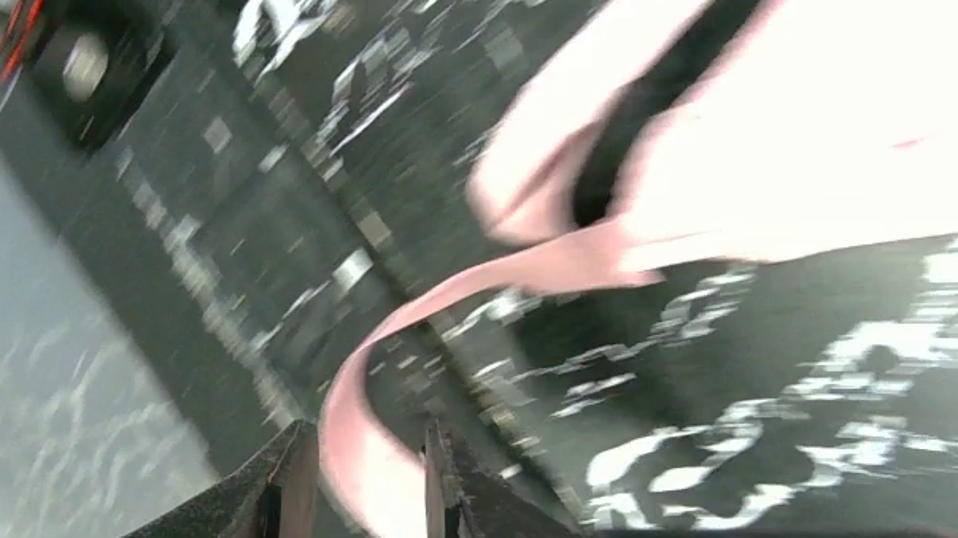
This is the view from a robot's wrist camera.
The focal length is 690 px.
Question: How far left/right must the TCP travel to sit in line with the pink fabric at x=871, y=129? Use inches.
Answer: right 5.2in

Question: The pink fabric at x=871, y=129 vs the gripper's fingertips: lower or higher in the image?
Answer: higher

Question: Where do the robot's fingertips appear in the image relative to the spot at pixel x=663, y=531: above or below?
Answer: above

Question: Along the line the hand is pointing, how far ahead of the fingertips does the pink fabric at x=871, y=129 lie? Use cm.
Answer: 7.8cm

